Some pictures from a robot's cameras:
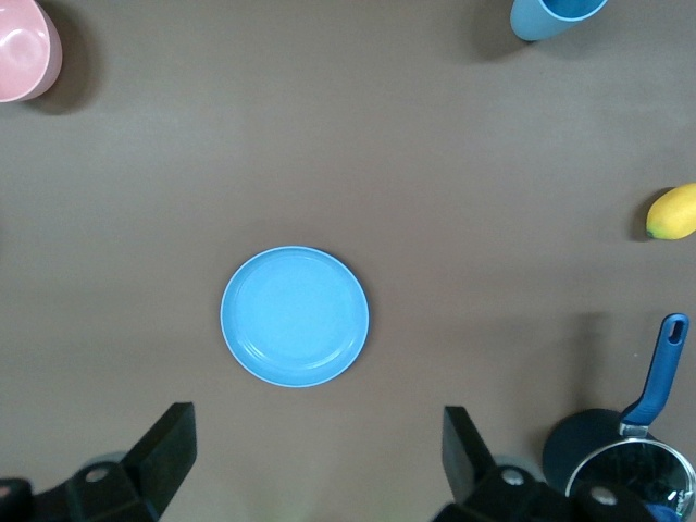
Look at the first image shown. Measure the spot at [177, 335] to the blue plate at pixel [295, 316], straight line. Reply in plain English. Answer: About 6.8 inches apart.
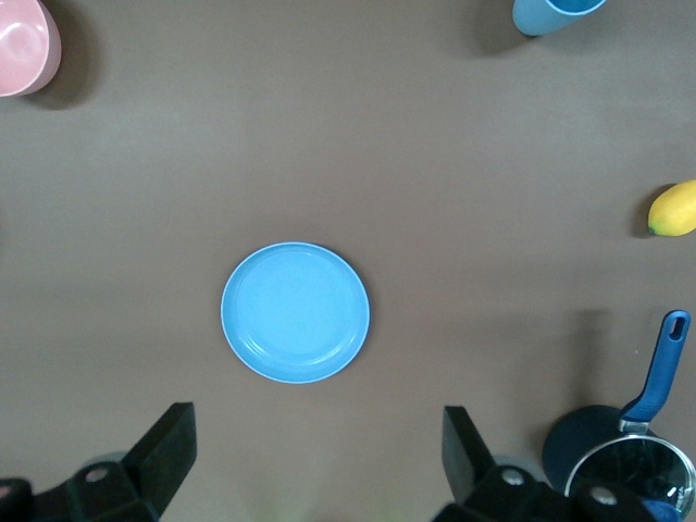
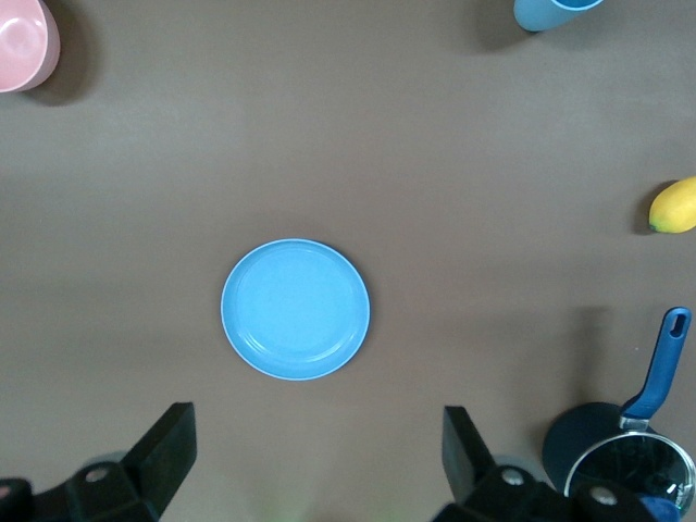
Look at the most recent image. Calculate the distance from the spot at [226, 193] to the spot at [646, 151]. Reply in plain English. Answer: I'd say 21.6 inches.
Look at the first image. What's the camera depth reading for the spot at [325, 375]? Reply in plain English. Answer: Looks like 22.8 inches.
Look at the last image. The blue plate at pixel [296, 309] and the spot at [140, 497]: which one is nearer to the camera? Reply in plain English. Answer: The spot at [140, 497] is closer to the camera.
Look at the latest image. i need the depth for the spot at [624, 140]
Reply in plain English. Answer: The camera is 21.1 inches from the spot at [624, 140].
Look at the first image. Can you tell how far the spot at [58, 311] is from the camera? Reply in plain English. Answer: Estimated at 23.2 inches.
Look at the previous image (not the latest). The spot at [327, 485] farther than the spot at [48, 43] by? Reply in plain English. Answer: Around 6.0 inches deeper.
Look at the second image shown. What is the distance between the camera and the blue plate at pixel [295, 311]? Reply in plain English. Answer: The blue plate at pixel [295, 311] sits about 22.7 inches away.
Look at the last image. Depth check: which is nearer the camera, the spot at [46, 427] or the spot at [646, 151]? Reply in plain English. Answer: The spot at [646, 151], I think.
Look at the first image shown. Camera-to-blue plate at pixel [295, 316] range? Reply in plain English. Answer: 22.8 inches from the camera.
